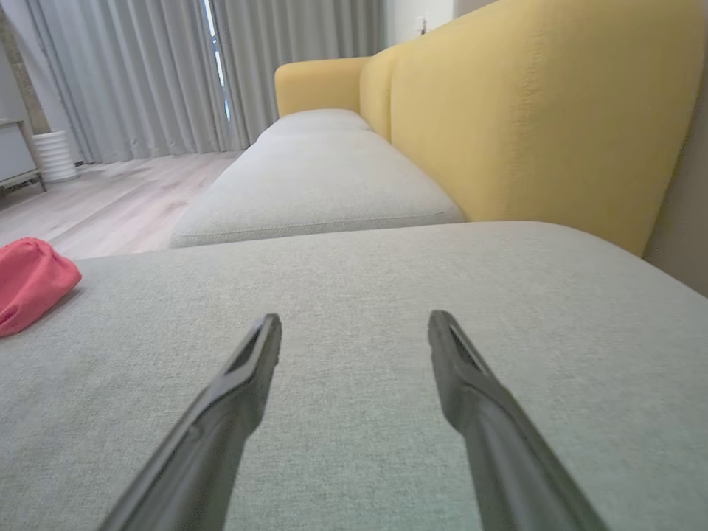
Input: In three-dimensional space, how far apart are the floor near (119, 200) and the spot at pixel (361, 72)?
A) 1.76 m
B) 0.81 m
C) 0.37 m
Output: A) 1.76 m
Input: need distance the spot at pixel (259, 252) to the spot at pixel (349, 91)
A) 0.64 m
B) 1.27 m
C) 2.52 m
D) 0.32 m
Output: C) 2.52 m
Input: What's the depth to the spot at pixel (184, 318)?
A) 0.11 m
B) 0.15 m
C) 0.30 m
D) 0.21 m
Output: C) 0.30 m
Input: Which is nearer to the camera, would you say: the floor near (119, 200) or the curtains near (133, 74)?
A) the curtains
B) the floor
Output: B) the floor
Input: If I'm looking through this camera, how far away is the spot at pixel (228, 20)?
A) 3.19 m
B) 1.87 m
Output: A) 3.19 m
Input: Could you estimate how far the spot at pixel (674, 199) is from the camera?
A) 0.26 m
B) 0.62 m
C) 0.96 m
D) 0.40 m
Output: B) 0.62 m
Input: Please tell me the depth of the spot at pixel (77, 130) as seen from the camera.
A) 15.44 m
B) 3.40 m
C) 1.60 m
D) 7.25 m
Output: B) 3.40 m
Input: The spot at pixel (361, 72) further away than the spot at pixel (259, 252)?
A) Yes
B) No
Output: A) Yes
